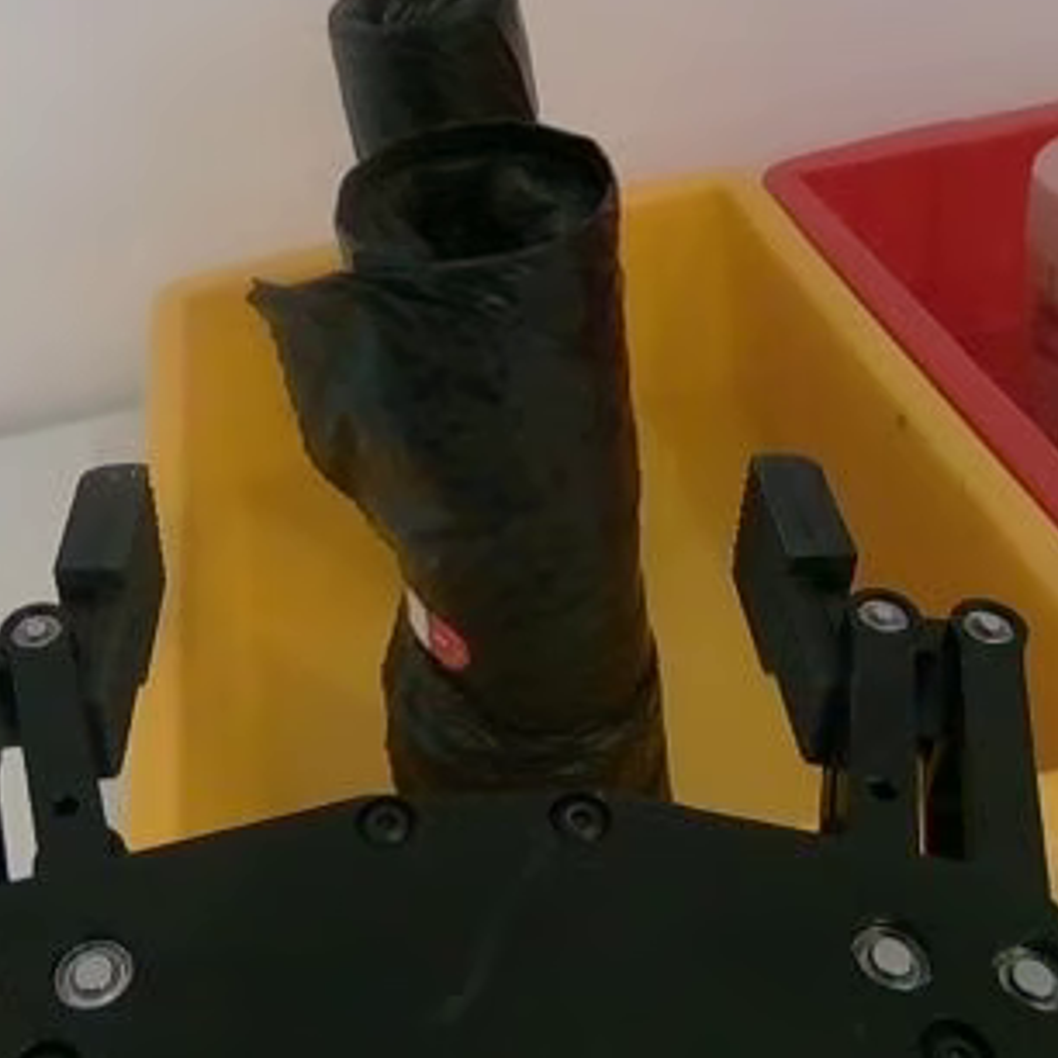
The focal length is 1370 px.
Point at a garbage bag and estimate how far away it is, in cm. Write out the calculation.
Pixel: (427, 39)
Endpoints: (336, 71), (522, 29)
Span in the image = √((522 - 336)² + (71 - 29)²) = 191 px
Real span ≈ 4.4 cm
Distance = focal length · real span / span in the image = 1370 · 4.4 / 191 = 31.6 cm
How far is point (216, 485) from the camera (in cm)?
43.2
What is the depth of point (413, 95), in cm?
29.8
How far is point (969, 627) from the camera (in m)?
0.151
